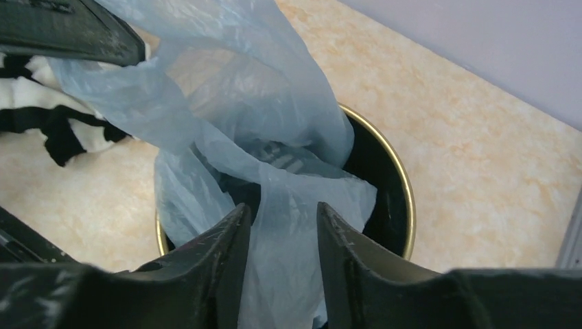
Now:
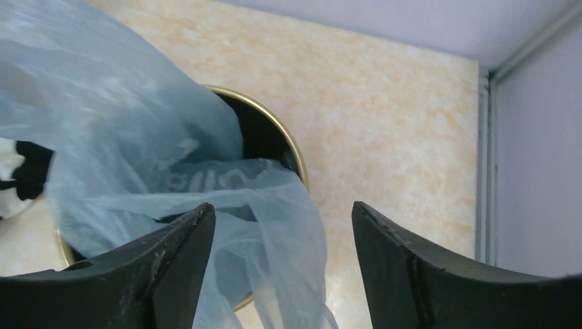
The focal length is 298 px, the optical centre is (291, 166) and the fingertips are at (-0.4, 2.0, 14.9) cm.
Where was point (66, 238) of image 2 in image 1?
[161, 216]
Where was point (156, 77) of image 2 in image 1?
[304, 87]
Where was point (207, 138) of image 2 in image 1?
[321, 142]
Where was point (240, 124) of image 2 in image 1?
[354, 142]
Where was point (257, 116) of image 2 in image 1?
[372, 142]
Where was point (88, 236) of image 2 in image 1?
[179, 219]
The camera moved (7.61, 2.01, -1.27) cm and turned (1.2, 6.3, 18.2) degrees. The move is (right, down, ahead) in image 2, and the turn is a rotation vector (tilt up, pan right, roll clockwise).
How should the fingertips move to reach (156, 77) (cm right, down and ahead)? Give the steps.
Same point in image 1: (304, 87)
Lens distortion: small
Corrected for the turn = (304, 87) rotated by (-1.2, -6.3, -18.2) degrees = (247, 98)
Disparity in x = 247 - 156 = 91 px
Pixels from centre = 247 - 291 = -44 px
Depth = (focal length * move right - pixels from centre * move ahead) / disparity = (298 * 7.61 - (-44) * (-1.27)) / 91 = (2267.78 - 55.88) / 91 = 2211.9 / 91 = 24.3 cm
Right of the camera: about -11.1 cm
Down from the camera: about -7.4 cm
From the fingertips = (right, down, depth) - fingertips = (-11.1, -7.4, 24.3) - (-0.4, 2.0, 14.9) = (-10.7, -9.4, 9.4) cm
Would the fingertips close on that exact spot? no
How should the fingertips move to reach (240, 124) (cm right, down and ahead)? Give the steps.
Same point in image 1: (354, 142)
Lens distortion: small
Corrected for the turn = (354, 142) rotated by (-1.2, -6.3, -18.2) degrees = (311, 135)
Disparity in x = 311 - 240 = 71 px
Pixels from centre = 311 - 291 = 20 px
Depth = (focal length * move right - pixels from centre * move ahead) / disparity = (298 * 7.61 - 20 * (-1.27)) / 71 = (2267.78 - (-25.4)) / 71 = 2293.18 / 71 = 32.3 cm
Right of the camera = (x - centre x) * depth / focal length = (240 - 291) * 32.3 / 298 = -5.5 cm
Down from the camera = (y - centre y) * depth / focal length = (124 - 166) * 32.3 / 298 = -4.6 cm
From the fingertips = (right, down, depth) - fingertips = (-5.5, -4.6, 32.3) - (-0.4, 2.0, 14.9) = (-5.1, -6.6, 17.4) cm
Would the fingertips close on that exact spot? no
